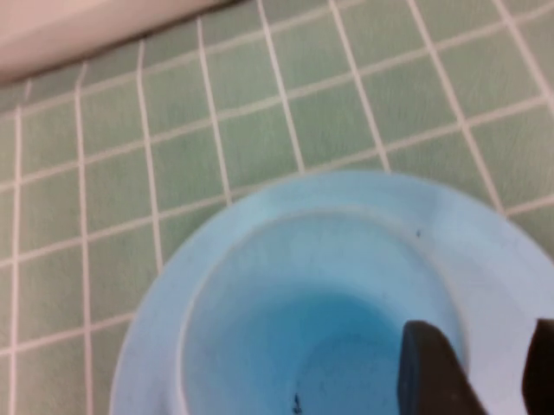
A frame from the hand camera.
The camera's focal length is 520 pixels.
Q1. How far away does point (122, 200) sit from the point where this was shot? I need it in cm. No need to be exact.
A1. about 30 centimeters

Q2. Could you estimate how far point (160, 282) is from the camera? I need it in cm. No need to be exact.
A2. about 26 centimeters

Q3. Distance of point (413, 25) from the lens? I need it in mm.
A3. about 300 millimeters

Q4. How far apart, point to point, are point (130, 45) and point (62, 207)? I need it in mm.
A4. about 122 millimeters

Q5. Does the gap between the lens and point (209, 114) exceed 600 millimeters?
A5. nope

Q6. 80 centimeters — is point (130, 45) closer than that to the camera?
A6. yep

